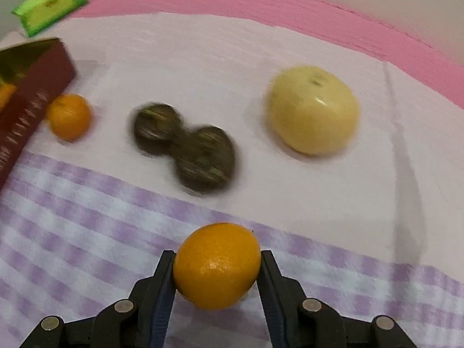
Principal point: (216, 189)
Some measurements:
Q1. Find the green tissue pack in the camera frame (x right, y down, z forward) and report its coordinates in m.
A1. (-0.303, -0.306, 0.266)

